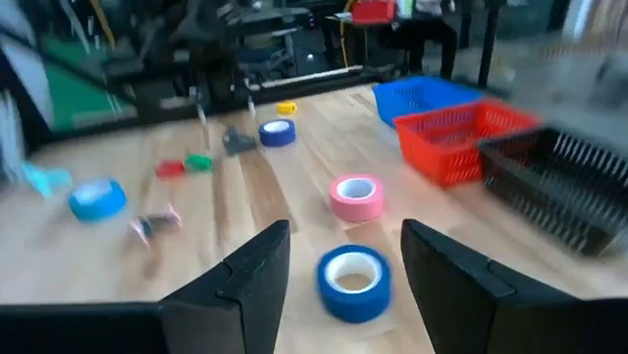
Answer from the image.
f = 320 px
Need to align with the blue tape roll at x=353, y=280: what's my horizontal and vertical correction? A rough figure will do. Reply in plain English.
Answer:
To aim the arm at the blue tape roll at x=353, y=280, jog it 2 cm right and 13 cm down.
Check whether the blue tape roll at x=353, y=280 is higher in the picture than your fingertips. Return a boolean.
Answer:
False.
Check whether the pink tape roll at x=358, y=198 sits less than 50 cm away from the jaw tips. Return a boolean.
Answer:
true
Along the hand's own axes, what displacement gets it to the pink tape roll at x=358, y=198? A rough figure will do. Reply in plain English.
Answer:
The fingertips will meet the pink tape roll at x=358, y=198 after a gripper-frame move of 3 cm right, 10 cm down and 24 cm forward.
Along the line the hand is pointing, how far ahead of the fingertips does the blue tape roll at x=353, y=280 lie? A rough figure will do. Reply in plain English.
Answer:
Projected onto the approach axis, the distance from the fingertips to the blue tape roll at x=353, y=280 comes to 14 cm.
